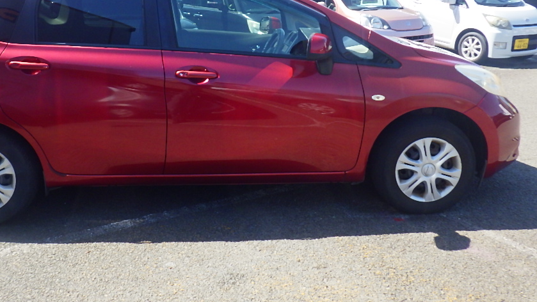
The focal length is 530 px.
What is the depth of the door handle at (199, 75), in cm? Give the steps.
Edge pixels: (175, 74), (217, 75)
Real span ≈ 23.3 cm
Apparent span = √((217 − 175)² + (75 − 74)²) = 42 px
Depth = focal length × real span ÷ apparent span = 530 × 23.3 ÷ 42 = 294.0 cm
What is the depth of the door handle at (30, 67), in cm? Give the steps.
Edge pixels: (7, 66), (49, 67)
Real span ≈ 23.2 cm
Apparent span = √((49 − 7)² + (67 − 66)²) = 42 px
Depth = focal length × real span ÷ apparent span = 530 × 23.2 ÷ 42 = 292.8 cm
